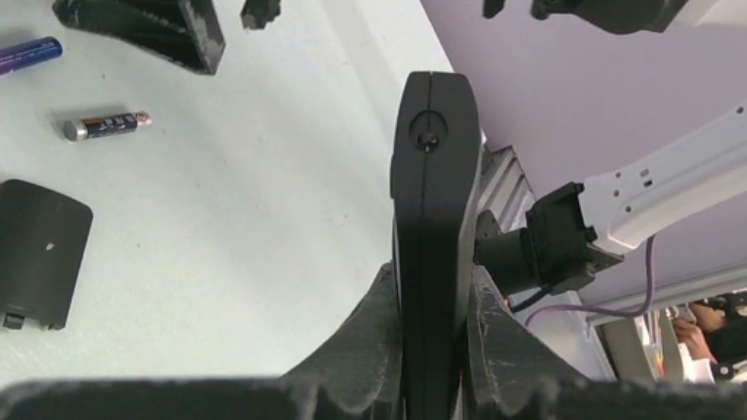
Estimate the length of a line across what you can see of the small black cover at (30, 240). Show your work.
True span ≈ 5.8 cm
Endpoints: (8, 327), (44, 189)
Apparent span = √((44 − 8)² + (327 − 189)²) = 143 px
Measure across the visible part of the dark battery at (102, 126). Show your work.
True span ≈ 4.2 cm
Endpoints: (65, 132), (150, 119)
Apparent span = √((150 − 65)² + (132 − 119)²) = 86 px
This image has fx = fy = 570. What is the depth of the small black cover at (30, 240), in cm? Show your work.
Depth = focal length × true span / apparent span = 570 × 5.8 / 143 = 23.1 cm
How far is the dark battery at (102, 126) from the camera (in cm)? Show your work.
Depth = focal length × true span / apparent span = 570 × 4.2 / 86 = 27.8 cm
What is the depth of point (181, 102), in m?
0.33
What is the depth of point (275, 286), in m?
0.35
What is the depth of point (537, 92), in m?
0.81
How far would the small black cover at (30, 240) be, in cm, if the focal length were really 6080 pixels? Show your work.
Depth = focal length × true span / apparent span = 6080 × 5.8 / 143 = 246.6 cm
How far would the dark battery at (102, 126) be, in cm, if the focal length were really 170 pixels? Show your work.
Depth = focal length × true span / apparent span = 170 × 4.2 / 86 = 8.3 cm
